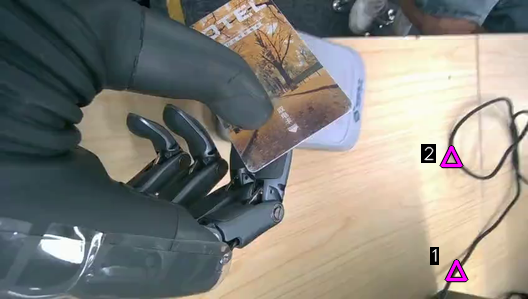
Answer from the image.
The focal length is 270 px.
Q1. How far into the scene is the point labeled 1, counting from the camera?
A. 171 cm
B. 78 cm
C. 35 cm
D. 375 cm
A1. C. 35 cm

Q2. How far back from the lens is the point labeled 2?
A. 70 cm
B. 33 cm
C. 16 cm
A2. B. 33 cm

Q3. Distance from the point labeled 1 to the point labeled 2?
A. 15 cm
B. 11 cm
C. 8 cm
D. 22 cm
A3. A. 15 cm

